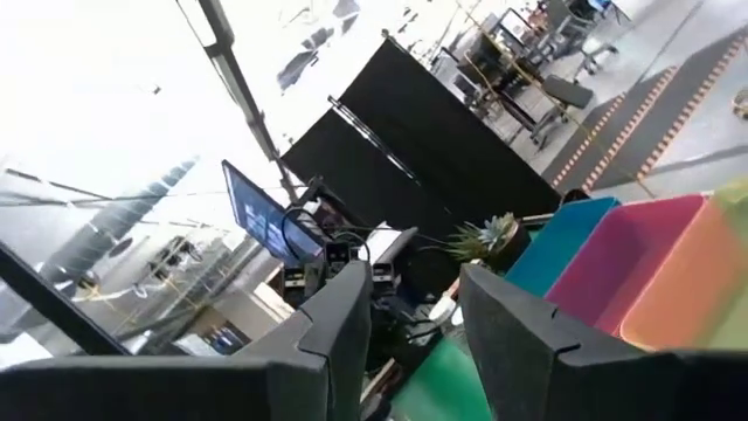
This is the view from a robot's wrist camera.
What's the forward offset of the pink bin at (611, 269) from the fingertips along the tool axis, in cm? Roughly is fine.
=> 31cm
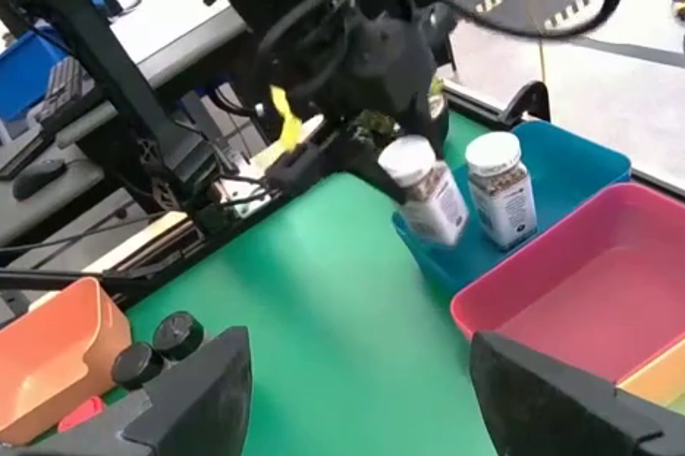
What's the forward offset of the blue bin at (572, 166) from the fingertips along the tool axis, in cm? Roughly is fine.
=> 38cm
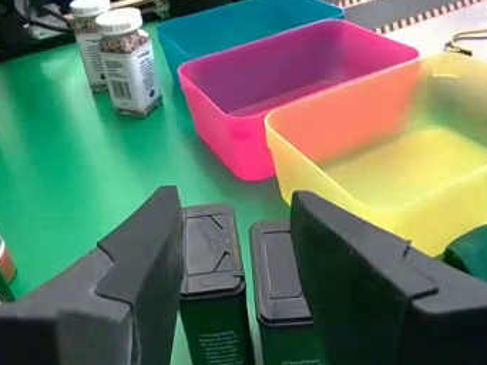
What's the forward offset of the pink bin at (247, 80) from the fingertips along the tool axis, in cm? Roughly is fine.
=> 36cm
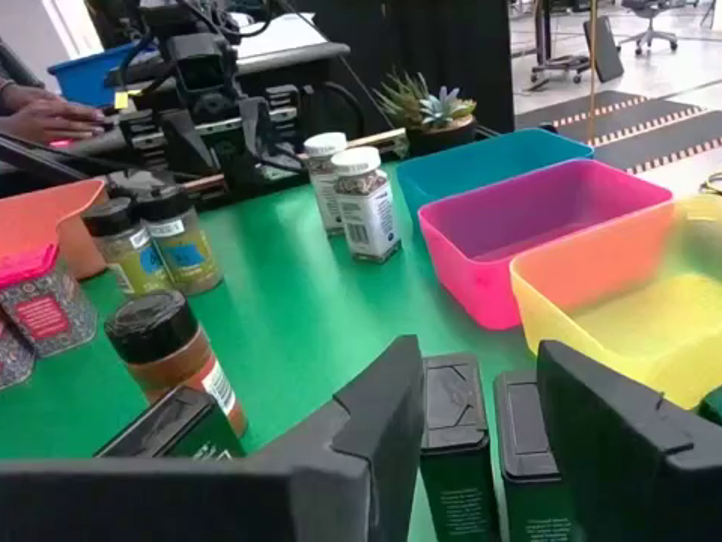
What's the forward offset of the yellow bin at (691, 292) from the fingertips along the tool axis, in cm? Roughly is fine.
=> 26cm
